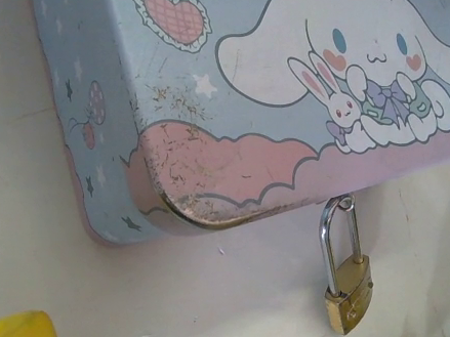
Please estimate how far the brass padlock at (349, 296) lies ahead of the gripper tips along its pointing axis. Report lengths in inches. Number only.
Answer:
3
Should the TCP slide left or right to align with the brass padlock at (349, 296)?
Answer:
right
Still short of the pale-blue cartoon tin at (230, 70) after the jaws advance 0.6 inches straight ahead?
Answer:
Yes.
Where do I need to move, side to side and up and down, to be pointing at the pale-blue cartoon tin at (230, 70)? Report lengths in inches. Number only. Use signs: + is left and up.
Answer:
[+0, +2]
